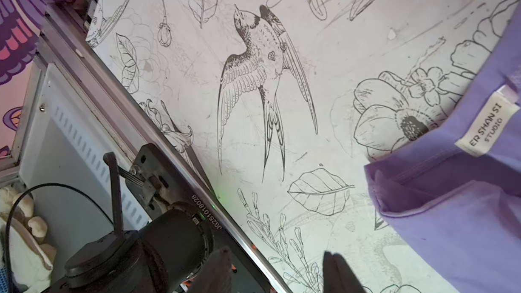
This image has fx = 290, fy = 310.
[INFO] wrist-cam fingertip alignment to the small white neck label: 14cm to the right, 1cm up
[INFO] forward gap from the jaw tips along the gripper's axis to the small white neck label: 10cm
